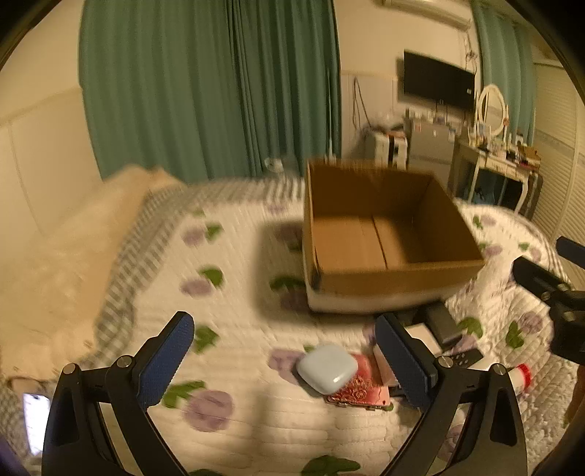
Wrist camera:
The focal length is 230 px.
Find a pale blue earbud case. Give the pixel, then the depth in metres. (x=327, y=368), 0.18 meters
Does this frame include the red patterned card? Yes.
